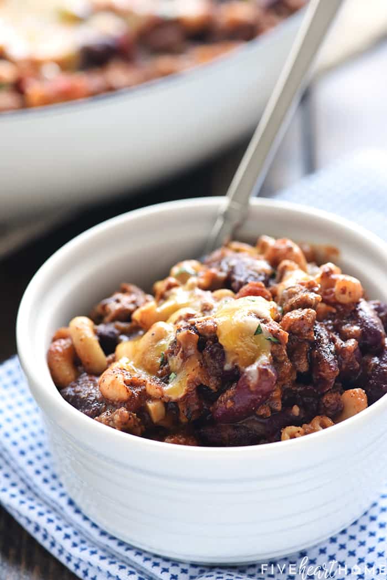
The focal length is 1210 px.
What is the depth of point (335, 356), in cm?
30.4
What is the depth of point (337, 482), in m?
0.293
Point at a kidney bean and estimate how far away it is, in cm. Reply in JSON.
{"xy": [324, 359], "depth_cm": 29.9}
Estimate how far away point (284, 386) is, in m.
0.298
